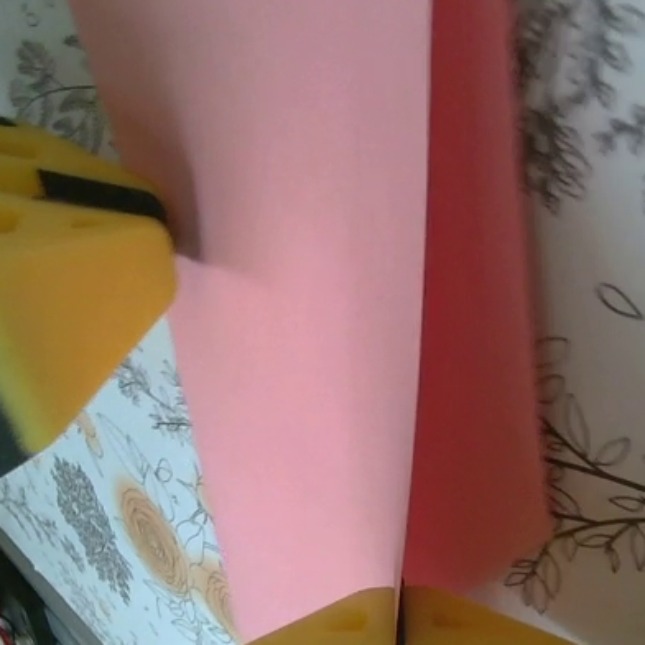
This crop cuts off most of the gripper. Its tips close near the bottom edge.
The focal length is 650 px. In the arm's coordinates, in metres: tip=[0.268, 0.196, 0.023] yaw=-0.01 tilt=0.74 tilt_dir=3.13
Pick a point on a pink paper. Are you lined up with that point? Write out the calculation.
Pink paper: at (264, 97)
Going straight down, the gripper lands at: (441, 581)
Gap right in the image ≈ -0.036 m
Gap up in the image ≈ 0.069 m
Image right, in the arm's axes = (cos(yaw), sin(yaw)) = (cos(-0.01), sin(-0.01)) = (1.000, -0.010)
Image up, in the arm's axes = (-sin(yaw), cos(yaw)) = (0.010, 1.000)
Move = gap right × image right + gap up × image up = -0.036 × (1.000, -0.010) + 0.069 × (0.010, 1.000) = (-0.035, 0.069) m
New position = tip + move = (0.268, 0.196) + (-0.035, 0.069) = (0.233, 0.265) m
Distance to move = √((-0.035)² + 0.069²) = 0.077 m
Lined up (within 0.02 m)? 0.077 ≥ 0.02, so no
